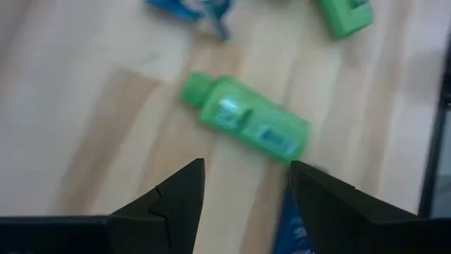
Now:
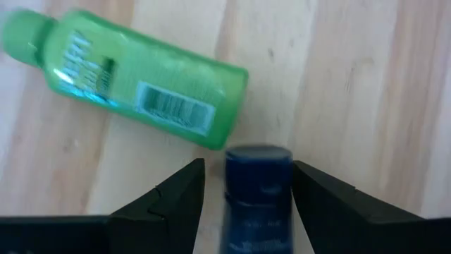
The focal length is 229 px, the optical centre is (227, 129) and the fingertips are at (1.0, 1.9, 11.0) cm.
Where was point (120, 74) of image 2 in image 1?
[254, 120]
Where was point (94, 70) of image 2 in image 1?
[238, 116]
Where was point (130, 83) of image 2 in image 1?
[258, 125]
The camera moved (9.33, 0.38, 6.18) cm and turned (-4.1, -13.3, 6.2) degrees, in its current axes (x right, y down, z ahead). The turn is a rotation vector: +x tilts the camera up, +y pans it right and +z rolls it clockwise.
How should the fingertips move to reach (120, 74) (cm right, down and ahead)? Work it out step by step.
In image 1: (254, 120)
Lens distortion: small
With the camera's turn undone = (254, 120) rotated by (4.1, 13.3, -6.2) degrees = (309, 96)
Shift in x = 309 - 120 = 189 px
Pixels from centre = 309 - 227 = 82 px
Depth = (focal length * move right - pixels from centre * move ahead) / shift = (229 * 9.33 - 82 * 6.18) / 189 = (2136.57 - 506.76) / 189 = 1629.81 / 189 = 8.6 cm
Right of the camera = (x - centre x) * depth / focal length = (120 - 227) * 8.6 / 229 = -4.0 cm
Down from the camera = (y - centre y) * depth / focal length = (74 - 129) * 8.6 / 229 = -2.1 cm
Offset = (right, down, depth) - fingertips = (-4.0, -2.1, 8.6) - (1.0, 1.9, 11.0) = (-5.0, -4.0, -2.4) cm
Between the fingers? no
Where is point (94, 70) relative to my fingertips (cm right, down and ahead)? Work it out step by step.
In image 1: (238, 116)
Lens distortion: small
With the camera's turn undone = (238, 116) rotated by (4.1, 13.3, -6.2) degrees = (291, 94)
Shift in x = 291 - 94 = 197 px
Pixels from centre = 291 - 227 = 64 px
Depth = (focal length * move right - pixels from centre * move ahead) / shift = (229 * 9.33 - 64 * 6.18) / 197 = (2136.57 - 395.52) / 197 = 1741.05 / 197 = 8.8 cm
Right of the camera = (x - centre x) * depth / focal length = (94 - 227) * 8.8 / 229 = -5.1 cm
Down from the camera = (y - centre y) * depth / focal length = (70 - 129) * 8.8 / 229 = -2.3 cm
Offset = (right, down, depth) - fingertips = (-5.1, -2.3, 8.8) - (1.0, 1.9, 11.0) = (-6.1, -4.2, -2.2) cm
Between the fingers? no
